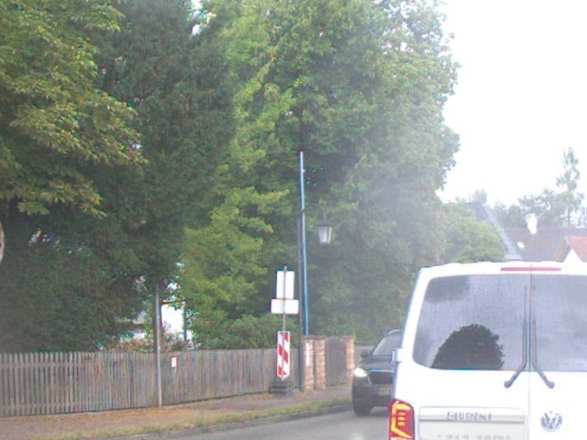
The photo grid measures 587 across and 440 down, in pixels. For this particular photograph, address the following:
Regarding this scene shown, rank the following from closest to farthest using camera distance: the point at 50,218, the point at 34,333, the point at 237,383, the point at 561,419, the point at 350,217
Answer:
the point at 561,419, the point at 34,333, the point at 50,218, the point at 237,383, the point at 350,217

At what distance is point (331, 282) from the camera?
4237 centimetres

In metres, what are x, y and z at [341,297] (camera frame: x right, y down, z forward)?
(1.40, 2.17, 41.72)

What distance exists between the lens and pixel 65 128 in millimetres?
20785

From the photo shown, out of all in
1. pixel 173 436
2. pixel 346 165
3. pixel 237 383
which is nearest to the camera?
pixel 173 436

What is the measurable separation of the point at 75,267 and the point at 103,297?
0.93 meters

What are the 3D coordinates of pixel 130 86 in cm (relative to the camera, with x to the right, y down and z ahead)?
(-266, -207, 2395)

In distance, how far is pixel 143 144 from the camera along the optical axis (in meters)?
25.9

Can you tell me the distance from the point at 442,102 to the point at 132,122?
31.3 meters

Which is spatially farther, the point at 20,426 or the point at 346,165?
the point at 346,165

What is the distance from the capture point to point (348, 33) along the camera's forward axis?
43092 millimetres

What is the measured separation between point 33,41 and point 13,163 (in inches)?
65.8

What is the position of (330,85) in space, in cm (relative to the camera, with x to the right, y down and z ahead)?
(116, -392, 4413)

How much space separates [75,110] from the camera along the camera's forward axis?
68.0 feet

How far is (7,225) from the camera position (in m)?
23.7

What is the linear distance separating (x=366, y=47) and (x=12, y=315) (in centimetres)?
2191

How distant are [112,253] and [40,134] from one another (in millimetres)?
5297

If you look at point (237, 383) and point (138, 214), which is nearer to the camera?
point (138, 214)

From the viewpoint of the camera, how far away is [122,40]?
78.9 ft

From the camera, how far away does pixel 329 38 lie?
144ft

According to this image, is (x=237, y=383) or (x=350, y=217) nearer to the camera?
(x=237, y=383)

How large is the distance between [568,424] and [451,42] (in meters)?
48.0

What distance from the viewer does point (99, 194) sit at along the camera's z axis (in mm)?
24861
